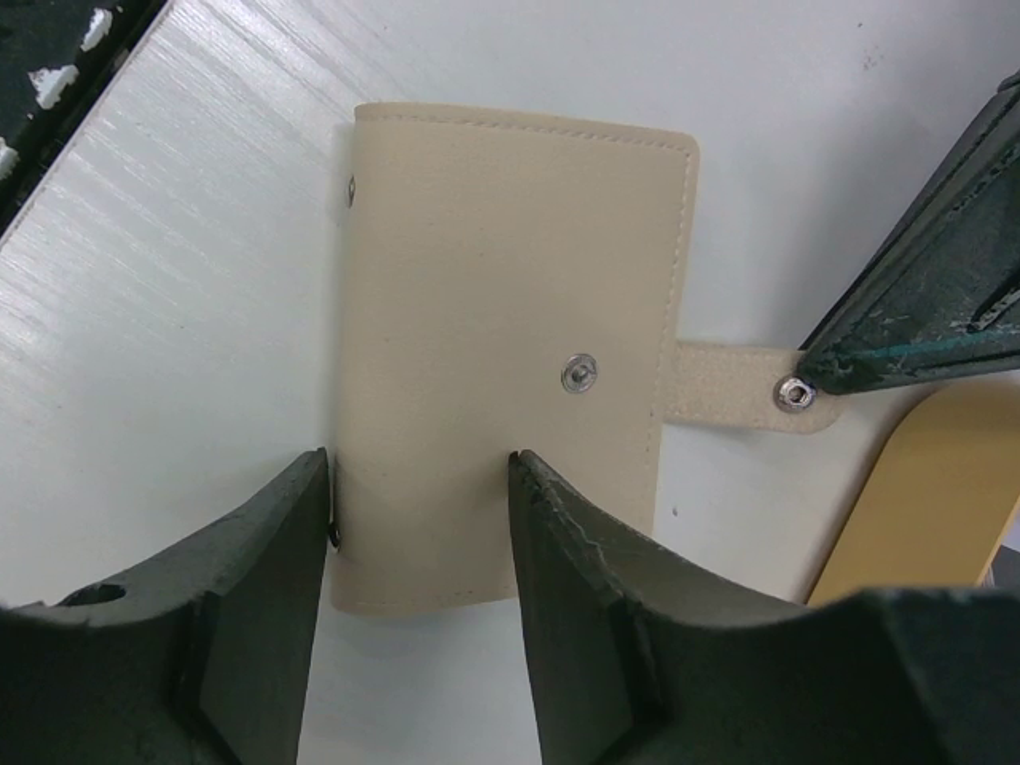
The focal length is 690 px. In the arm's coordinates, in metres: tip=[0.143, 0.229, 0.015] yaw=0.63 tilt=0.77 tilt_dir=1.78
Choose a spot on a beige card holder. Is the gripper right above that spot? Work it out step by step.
Beige card holder: at (518, 219)
Spot straight below the gripper: (416, 462)
Gap right in the picture ≈ 0.021 m
Gap up in the picture ≈ 0.052 m
Picture right, in the arm's axes = (cos(yaw), sin(yaw)) = (cos(0.63), sin(0.63)) = (0.808, 0.589)
Picture up, in the arm's axes = (-sin(yaw), cos(yaw)) = (-0.589, 0.808)
Move = gap right × picture right + gap up × picture up = 0.021 × (0.808, 0.589) + 0.052 × (-0.589, 0.808) = (-0.014, 0.054) m
New position = tip + move = (0.143, 0.229) + (-0.014, 0.054) = (0.129, 0.283) m
Distance to move = √((-0.014)² + 0.054²) = 0.056 m
Lined up (within 0.02 m)? 0.056 ≥ 0.02, so no
